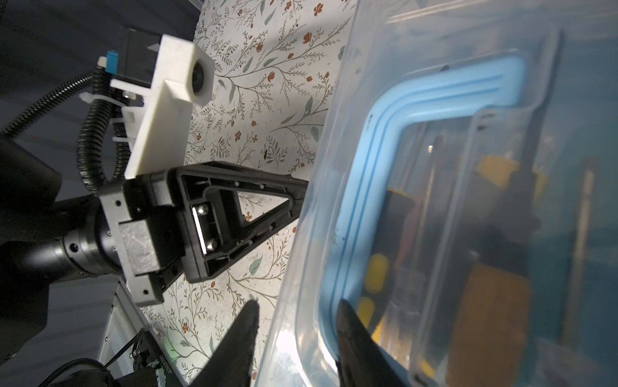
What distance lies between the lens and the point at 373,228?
99 millimetres

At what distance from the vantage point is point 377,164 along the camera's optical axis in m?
0.098

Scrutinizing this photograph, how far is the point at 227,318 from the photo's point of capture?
1.018 ft

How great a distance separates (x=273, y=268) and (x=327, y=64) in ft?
0.847

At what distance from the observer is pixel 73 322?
1.679ft

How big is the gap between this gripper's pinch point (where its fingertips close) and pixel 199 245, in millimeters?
68

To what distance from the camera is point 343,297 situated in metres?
0.097

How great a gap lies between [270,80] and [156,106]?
249 mm

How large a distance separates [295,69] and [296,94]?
0.040 m

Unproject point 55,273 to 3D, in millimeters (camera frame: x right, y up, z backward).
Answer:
(-160, -52, -142)

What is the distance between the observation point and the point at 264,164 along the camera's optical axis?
32.1 centimetres

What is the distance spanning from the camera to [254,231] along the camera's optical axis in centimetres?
13.7

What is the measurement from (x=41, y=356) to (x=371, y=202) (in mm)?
792

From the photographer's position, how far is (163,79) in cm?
12.9

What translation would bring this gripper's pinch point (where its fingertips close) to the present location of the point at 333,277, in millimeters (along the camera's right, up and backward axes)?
(17, 12, -5)

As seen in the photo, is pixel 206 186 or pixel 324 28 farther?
pixel 324 28

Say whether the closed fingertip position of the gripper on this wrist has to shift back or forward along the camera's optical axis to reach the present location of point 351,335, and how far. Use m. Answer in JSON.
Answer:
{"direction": "back", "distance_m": 0.023}

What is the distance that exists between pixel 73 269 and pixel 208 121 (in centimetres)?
34.6

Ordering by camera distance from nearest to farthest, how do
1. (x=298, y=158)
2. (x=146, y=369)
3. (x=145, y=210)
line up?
1. (x=145, y=210)
2. (x=298, y=158)
3. (x=146, y=369)

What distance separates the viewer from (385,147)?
0.097 m

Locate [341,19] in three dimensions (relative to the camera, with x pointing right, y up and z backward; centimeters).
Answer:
(5.8, 20.7, -28.3)

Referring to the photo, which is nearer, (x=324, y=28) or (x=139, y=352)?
(x=324, y=28)

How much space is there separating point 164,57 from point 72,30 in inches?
20.64

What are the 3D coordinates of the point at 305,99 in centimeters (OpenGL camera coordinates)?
(1.0, 11.4, -29.6)

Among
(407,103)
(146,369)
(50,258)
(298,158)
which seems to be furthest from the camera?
(146,369)

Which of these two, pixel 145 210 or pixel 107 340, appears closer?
pixel 145 210

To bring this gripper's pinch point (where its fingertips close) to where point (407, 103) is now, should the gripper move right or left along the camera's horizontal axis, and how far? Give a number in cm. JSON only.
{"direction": "right", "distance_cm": 4.9}
